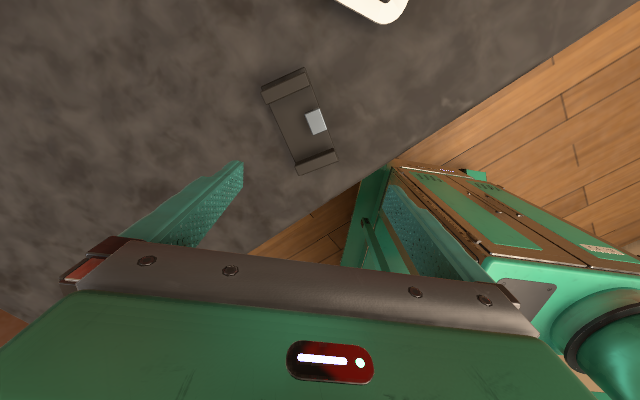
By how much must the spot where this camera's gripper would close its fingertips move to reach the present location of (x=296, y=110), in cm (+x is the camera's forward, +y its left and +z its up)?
(9.9, 2.8, 10.6)

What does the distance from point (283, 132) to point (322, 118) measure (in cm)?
5.9

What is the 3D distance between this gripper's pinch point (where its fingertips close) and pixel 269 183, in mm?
172

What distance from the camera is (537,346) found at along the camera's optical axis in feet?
0.205

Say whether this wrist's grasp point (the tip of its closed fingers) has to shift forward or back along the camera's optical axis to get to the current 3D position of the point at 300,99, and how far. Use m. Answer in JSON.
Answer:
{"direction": "forward", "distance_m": 0.093}

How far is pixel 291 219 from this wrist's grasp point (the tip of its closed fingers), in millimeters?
193

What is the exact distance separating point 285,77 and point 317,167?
12.0cm

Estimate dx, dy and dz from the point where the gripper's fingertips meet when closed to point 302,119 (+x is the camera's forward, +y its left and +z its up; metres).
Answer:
(0.104, 0.020, 0.096)

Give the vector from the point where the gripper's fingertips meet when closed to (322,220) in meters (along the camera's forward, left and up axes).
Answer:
(1.015, -0.017, -0.122)

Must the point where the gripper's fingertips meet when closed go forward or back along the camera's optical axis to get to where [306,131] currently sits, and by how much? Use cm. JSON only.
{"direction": "forward", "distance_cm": 11.0}

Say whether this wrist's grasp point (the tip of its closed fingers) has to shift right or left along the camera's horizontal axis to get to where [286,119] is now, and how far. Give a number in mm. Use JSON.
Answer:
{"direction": "left", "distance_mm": 42}

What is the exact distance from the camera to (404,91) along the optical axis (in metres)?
0.307

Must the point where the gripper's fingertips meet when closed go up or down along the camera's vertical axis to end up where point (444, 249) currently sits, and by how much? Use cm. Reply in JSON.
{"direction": "down", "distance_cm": 3.9}

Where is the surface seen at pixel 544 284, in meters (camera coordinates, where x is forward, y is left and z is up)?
(0.382, -0.372, -0.140)

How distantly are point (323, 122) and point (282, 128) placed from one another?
5.8 cm

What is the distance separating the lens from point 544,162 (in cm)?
109.7

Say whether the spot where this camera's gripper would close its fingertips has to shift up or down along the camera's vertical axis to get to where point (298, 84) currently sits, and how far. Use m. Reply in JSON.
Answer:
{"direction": "up", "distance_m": 0.124}

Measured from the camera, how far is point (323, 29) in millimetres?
277

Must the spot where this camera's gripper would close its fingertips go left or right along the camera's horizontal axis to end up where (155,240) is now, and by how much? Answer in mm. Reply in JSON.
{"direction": "left", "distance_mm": 62}

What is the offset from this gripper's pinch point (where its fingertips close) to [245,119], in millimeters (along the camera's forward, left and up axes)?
(112, 100, 99)
